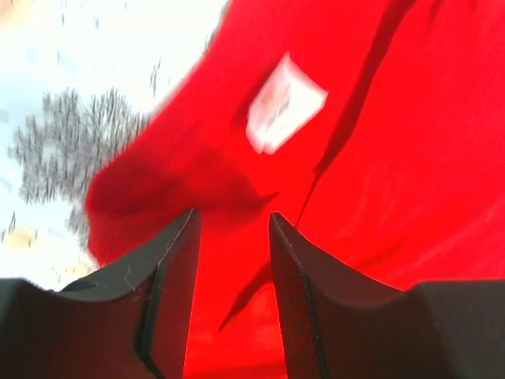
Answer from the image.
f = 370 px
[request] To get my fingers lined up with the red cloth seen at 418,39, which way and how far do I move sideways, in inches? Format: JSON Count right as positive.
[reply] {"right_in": 2.8}
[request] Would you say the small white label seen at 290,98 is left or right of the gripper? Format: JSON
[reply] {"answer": "right"}
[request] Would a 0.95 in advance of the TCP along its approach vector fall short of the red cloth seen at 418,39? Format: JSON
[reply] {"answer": true}
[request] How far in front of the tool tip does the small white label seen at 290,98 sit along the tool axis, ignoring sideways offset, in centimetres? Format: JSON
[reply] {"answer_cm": 2.4}
